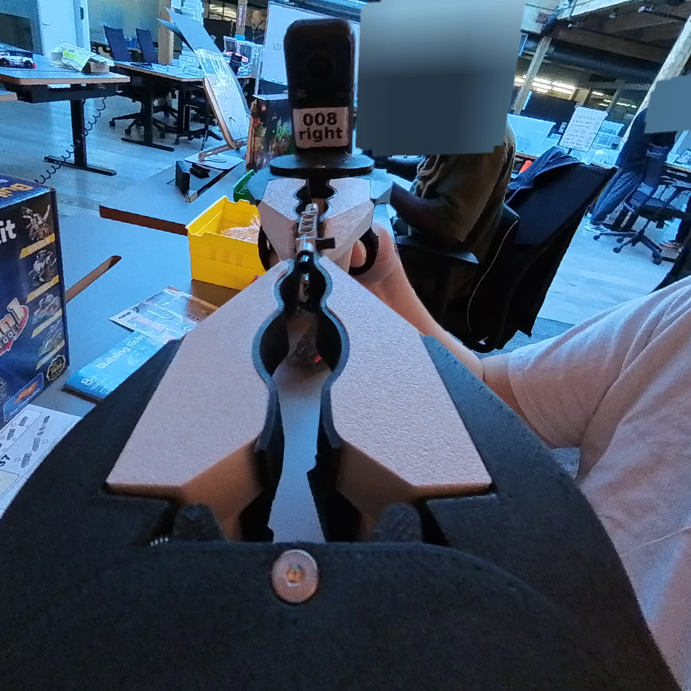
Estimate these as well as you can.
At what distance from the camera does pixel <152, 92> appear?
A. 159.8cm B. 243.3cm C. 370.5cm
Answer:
C
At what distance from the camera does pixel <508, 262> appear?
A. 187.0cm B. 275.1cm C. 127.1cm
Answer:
C
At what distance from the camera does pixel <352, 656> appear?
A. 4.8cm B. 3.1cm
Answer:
A
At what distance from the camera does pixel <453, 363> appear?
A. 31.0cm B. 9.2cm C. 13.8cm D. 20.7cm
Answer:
B
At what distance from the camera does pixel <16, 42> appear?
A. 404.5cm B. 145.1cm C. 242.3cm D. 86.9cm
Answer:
A
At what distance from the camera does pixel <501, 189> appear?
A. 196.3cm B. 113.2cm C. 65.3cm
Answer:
B
